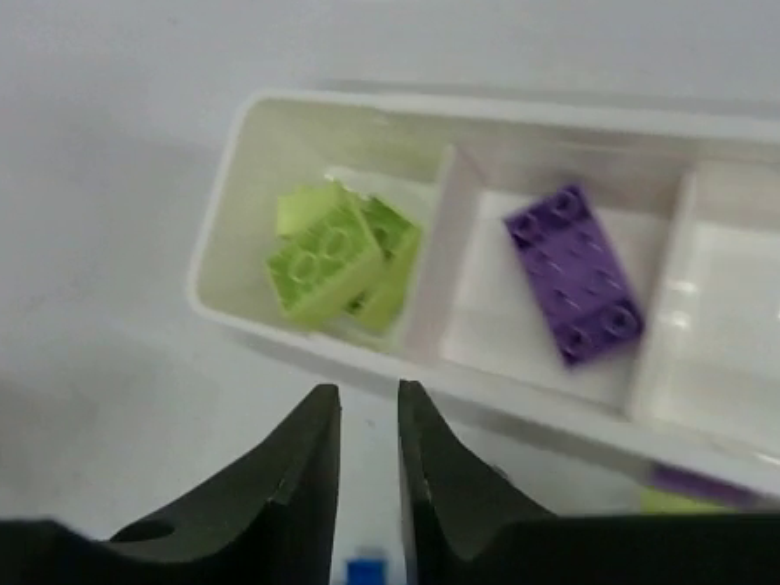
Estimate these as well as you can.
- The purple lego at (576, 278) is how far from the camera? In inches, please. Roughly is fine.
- I'd say 10 in.
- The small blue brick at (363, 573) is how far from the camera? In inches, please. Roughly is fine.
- I'd say 11 in.
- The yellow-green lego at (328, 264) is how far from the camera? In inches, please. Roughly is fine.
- I'd say 11 in.
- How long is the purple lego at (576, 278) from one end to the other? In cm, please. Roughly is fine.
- Maybe 6 cm.
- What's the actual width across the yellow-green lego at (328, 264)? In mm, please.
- Close to 47 mm.
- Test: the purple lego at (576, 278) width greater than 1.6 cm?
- yes
